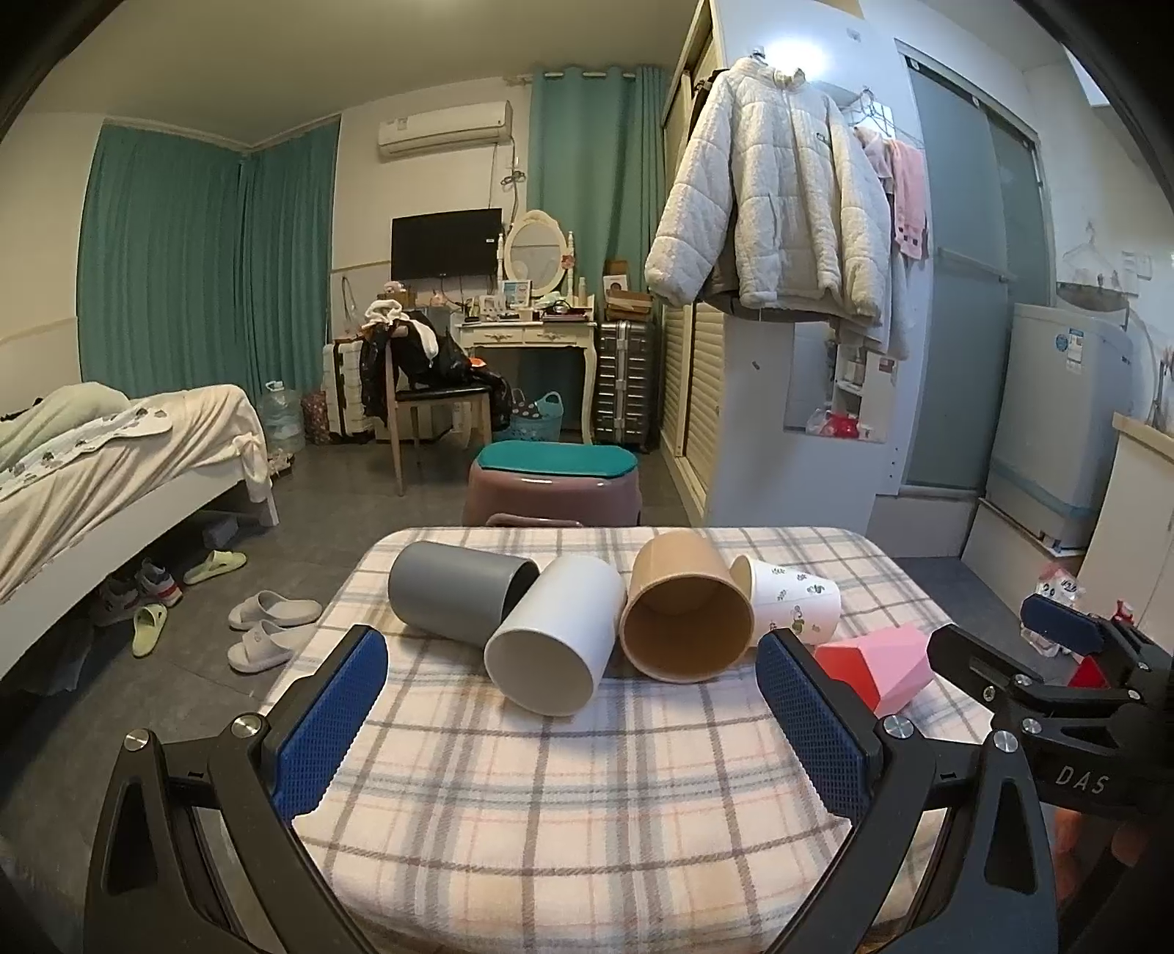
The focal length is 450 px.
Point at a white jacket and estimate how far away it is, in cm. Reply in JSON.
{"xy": [772, 144], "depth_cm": 77.3}
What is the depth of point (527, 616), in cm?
25.6
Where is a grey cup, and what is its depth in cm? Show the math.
Position in the image: (446, 591)
Edge pixels: (452, 638), (468, 549)
Apparent span = sqrt((468 - 452)**2 + (638 - 549)**2) = 90 px
Physical span ~ 6.5 cm
Depth = focal length * physical span / apparent span = 450 * 6.5 / 90 = 32.5 cm
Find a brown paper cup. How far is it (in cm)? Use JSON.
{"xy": [687, 621], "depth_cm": 34.4}
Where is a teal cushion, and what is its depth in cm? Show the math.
Position in the image: (507, 455)
Edge pixels: (478, 455), (636, 462)
Apparent span = sqrt((636 - 478)**2 + (462 - 455)**2) = 158 px
Physical span ~ 31.0 cm
Depth = focal length * physical span / apparent span = 450 * 31.0 / 158 = 88.3 cm
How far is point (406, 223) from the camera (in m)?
2.38
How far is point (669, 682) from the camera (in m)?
0.29
